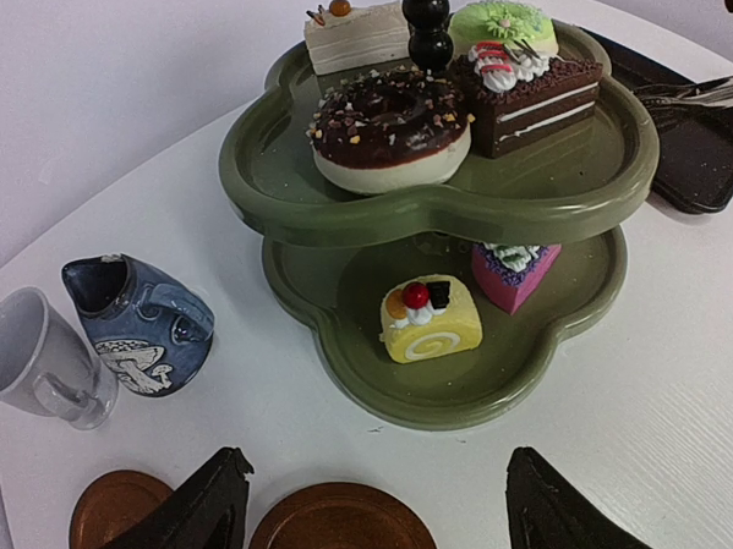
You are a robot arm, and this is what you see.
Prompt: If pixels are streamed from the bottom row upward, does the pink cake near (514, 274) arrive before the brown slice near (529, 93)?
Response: yes

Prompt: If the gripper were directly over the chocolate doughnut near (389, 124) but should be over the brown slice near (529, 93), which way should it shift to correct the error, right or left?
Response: right

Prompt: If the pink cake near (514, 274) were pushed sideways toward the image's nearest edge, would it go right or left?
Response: right

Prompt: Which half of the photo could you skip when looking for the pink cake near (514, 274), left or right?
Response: left

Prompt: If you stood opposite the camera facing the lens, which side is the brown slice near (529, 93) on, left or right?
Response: left

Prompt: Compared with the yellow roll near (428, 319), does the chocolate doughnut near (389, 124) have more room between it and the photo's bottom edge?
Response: yes

